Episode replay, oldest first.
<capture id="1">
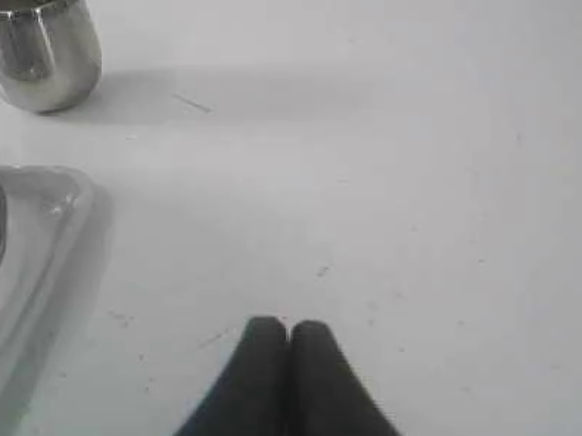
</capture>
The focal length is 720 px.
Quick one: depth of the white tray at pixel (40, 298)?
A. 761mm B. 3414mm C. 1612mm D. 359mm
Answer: D
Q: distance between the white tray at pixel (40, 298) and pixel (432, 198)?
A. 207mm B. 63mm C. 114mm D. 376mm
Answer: A
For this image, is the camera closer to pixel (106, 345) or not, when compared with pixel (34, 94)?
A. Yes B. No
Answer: A
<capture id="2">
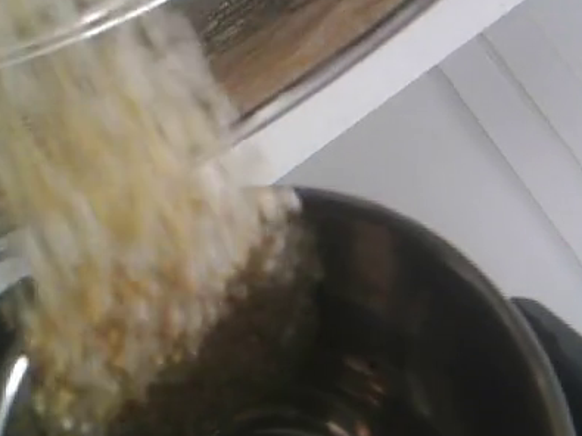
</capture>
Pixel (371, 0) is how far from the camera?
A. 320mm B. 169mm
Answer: B
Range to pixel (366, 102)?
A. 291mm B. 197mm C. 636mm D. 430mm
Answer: D
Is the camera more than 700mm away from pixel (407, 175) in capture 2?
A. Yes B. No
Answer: A
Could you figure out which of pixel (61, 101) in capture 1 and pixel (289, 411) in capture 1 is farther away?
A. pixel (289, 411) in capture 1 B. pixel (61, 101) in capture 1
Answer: B
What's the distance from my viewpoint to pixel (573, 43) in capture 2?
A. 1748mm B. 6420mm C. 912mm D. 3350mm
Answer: C
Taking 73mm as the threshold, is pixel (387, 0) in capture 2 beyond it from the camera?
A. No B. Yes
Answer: B
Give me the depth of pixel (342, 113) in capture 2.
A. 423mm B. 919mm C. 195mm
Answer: A
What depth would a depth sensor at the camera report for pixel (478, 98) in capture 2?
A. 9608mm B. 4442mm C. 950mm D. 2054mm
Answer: C
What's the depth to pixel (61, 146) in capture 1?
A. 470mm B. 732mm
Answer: A
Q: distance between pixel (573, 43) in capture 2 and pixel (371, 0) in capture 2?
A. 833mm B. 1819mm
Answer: A
